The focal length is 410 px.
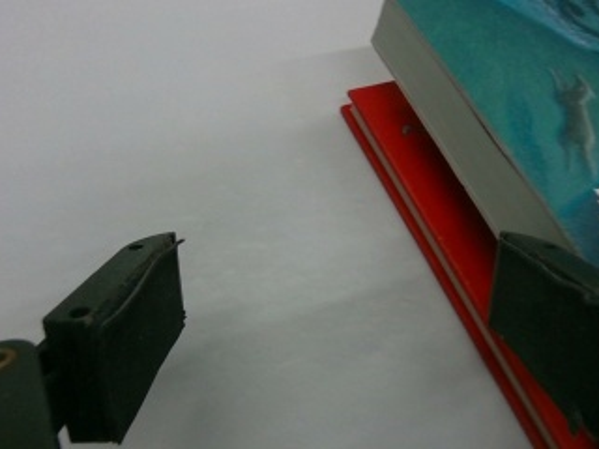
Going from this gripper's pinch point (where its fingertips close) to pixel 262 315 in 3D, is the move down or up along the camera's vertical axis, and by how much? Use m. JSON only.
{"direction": "down", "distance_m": 0.019}

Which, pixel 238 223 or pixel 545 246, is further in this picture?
pixel 238 223

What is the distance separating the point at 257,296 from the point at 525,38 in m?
0.111

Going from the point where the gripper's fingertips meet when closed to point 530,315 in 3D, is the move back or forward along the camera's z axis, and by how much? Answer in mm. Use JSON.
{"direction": "back", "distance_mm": 38}

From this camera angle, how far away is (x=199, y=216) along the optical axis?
13.4 centimetres

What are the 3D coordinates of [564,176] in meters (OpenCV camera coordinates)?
(0.063, -0.011, 0.095)

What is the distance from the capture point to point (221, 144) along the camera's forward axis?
5.83 inches

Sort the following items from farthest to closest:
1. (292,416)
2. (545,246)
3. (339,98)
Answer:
(339,98)
(292,416)
(545,246)

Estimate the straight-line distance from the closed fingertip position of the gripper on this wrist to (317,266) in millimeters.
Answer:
18

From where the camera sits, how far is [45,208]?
0.130 meters

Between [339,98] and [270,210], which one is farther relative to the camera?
[339,98]

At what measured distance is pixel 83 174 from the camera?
0.449 feet

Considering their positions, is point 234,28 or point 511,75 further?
point 234,28

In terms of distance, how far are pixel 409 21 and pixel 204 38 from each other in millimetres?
93

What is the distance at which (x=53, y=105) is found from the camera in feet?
0.490

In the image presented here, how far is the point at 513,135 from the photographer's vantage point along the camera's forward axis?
0.328ft

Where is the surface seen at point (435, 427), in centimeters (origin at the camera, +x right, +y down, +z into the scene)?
(3.7, 5.5, 10.9)

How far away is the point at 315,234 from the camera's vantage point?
5.29 inches

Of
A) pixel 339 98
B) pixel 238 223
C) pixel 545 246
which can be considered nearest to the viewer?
pixel 545 246

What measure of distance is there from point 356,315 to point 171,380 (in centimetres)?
5.5

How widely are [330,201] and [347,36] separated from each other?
0.289 ft

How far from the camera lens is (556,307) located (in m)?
0.069

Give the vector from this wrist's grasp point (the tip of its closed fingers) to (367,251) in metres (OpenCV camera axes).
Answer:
(0.011, 0.001, 0.020)

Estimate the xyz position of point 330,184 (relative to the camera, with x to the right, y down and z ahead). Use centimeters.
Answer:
(1.1, -1.4, 14.4)

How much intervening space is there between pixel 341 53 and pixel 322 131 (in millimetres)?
46

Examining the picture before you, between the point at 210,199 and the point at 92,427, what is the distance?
3.38 inches

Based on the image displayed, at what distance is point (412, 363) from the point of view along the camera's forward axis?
117mm
